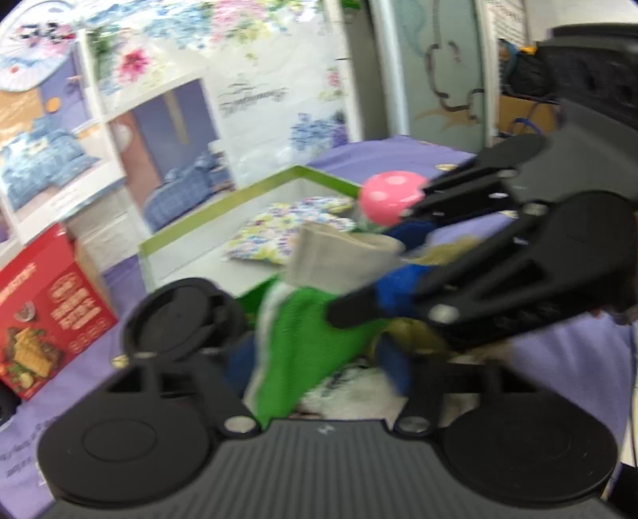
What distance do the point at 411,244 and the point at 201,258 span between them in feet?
1.116

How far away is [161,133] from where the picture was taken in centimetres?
36.7

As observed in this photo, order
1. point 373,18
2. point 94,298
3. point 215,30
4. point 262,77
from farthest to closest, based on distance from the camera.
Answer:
1. point 373,18
2. point 262,77
3. point 215,30
4. point 94,298

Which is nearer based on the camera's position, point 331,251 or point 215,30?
point 331,251

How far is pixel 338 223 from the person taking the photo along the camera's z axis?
354mm

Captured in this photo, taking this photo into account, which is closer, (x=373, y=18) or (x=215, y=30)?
(x=215, y=30)

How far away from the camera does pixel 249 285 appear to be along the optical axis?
34.9 cm

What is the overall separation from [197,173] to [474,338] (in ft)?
1.561

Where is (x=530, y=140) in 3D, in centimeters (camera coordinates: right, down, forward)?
(11.6, -7.1, 13.1)

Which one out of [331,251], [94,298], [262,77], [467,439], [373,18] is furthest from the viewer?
[373,18]

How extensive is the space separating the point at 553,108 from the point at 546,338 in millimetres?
1319

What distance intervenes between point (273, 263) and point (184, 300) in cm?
20.9

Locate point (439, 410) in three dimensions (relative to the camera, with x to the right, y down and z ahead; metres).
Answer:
(0.027, 0.035, 0.062)

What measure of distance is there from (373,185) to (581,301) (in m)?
0.193

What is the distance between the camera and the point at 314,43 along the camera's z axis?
474 mm

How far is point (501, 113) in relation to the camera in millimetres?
1100

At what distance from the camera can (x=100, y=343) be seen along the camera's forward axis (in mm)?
295

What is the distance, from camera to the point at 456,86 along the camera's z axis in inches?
34.68

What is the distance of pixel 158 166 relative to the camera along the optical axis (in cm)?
39.3

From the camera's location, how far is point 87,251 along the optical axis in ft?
1.164

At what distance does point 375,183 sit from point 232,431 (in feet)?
0.720

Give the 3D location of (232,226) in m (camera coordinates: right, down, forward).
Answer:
(-0.144, -0.058, 0.425)
